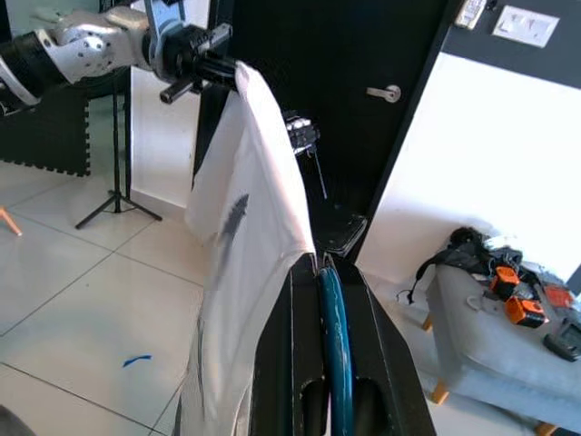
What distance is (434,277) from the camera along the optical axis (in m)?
1.292

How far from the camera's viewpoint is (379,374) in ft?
0.219

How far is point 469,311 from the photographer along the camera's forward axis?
3.432 ft

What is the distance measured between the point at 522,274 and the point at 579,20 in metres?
0.784

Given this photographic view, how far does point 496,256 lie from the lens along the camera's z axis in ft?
3.951

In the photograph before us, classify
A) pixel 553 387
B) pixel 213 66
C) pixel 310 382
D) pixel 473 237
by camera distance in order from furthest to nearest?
1. pixel 473 237
2. pixel 553 387
3. pixel 213 66
4. pixel 310 382

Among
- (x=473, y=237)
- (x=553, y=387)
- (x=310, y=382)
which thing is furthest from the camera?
(x=473, y=237)

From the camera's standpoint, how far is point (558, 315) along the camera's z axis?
107.2 centimetres

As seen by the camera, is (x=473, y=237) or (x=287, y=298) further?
(x=473, y=237)

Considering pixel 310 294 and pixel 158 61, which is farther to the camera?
pixel 158 61

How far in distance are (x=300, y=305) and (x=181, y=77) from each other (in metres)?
0.349

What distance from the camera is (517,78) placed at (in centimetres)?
111.0

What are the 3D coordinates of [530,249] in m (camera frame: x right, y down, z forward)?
(0.850, 0.125, 1.290)

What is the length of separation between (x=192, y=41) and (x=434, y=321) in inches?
45.42

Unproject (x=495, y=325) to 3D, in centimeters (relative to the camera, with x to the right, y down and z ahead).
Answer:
(56.2, 31.0, 100.2)

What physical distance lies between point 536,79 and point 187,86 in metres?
1.159

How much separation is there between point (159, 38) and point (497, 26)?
109.3 centimetres

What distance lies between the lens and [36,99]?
0.360 meters

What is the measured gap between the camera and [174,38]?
1.181 feet

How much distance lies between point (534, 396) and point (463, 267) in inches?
15.90

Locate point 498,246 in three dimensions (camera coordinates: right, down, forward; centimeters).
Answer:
(69.1, 10.8, 121.1)

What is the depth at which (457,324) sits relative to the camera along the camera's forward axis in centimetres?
102.0

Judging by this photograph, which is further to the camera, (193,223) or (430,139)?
(430,139)
